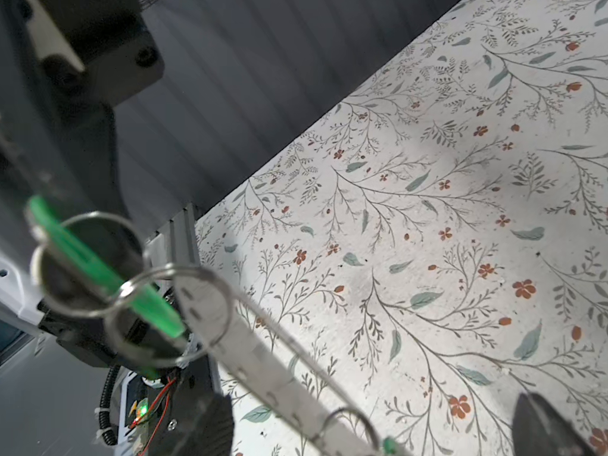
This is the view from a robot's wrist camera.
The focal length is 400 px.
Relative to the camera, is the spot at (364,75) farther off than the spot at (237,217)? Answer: Yes.
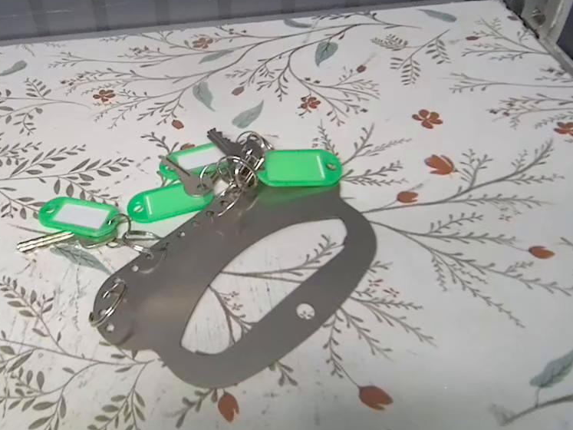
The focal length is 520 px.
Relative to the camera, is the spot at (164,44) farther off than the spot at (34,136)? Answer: Yes.
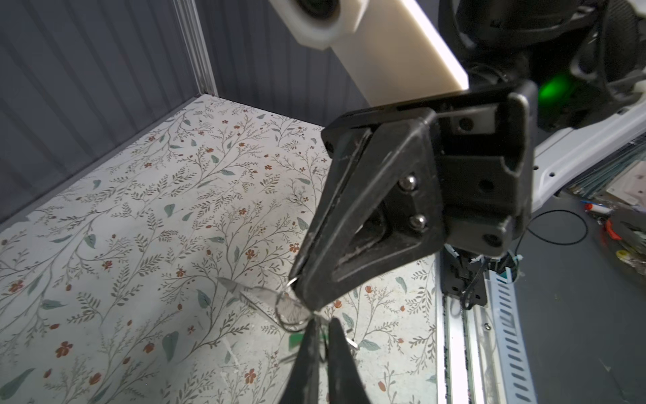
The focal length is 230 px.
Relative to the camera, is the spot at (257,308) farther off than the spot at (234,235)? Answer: No.
